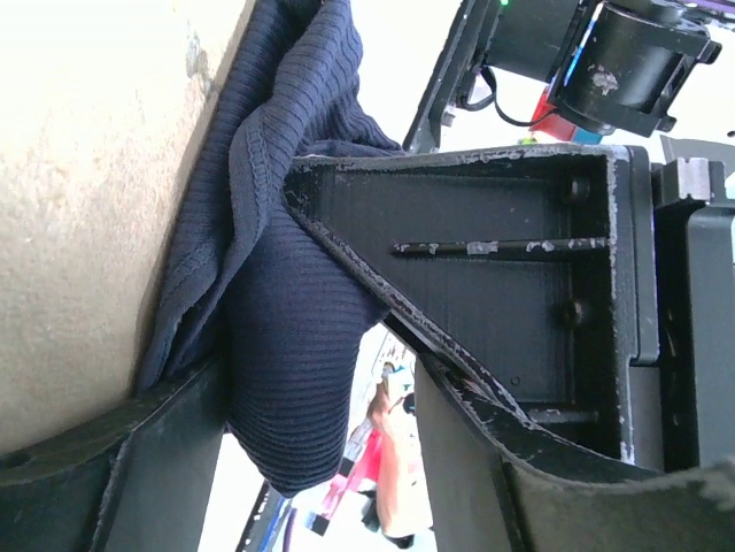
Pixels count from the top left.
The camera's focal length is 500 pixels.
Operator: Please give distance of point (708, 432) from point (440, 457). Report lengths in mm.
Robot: Roughly 56 mm.
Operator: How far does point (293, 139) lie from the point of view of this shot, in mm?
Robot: It's 113 mm away.
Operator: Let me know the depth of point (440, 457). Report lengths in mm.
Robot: The camera is 110 mm from point (440, 457).
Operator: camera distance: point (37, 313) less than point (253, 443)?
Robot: Yes.
